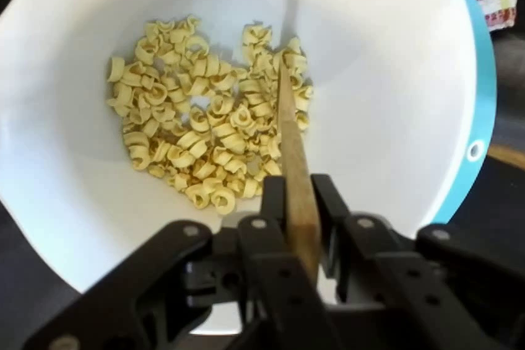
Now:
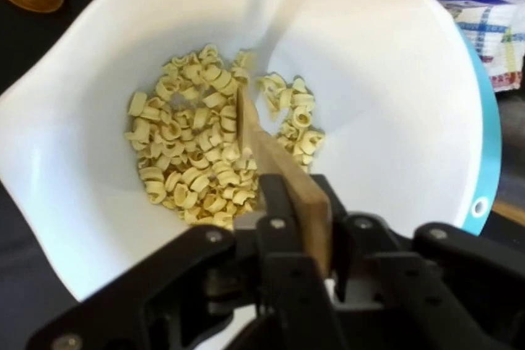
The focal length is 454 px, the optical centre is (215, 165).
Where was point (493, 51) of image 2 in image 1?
out of view
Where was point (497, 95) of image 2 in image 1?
[492, 34]
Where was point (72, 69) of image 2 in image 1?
[31, 32]
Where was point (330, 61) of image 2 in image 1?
[313, 8]
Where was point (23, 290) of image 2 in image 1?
[15, 269]
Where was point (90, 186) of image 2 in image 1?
[69, 158]
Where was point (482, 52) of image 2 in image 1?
out of view
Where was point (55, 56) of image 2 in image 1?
[9, 18]
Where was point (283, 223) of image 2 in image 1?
on the gripper
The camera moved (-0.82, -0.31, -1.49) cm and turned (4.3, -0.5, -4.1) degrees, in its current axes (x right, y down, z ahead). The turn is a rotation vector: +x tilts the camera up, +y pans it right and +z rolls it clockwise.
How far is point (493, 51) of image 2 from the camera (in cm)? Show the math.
Match in image 1: out of view, so can't triangulate
Estimated depth ≈ 44.9 cm
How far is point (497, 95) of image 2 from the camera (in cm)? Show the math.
Match in image 1: (492, 34)
Lens distortion: small
Corrected for the turn = (492, 34) rotated by (-4.3, 0.5, 4.1) degrees = (500, 89)
Shift in y = 89 - 95 = -6 px, too small to triangulate
Estimated depth ≈ 47.6 cm
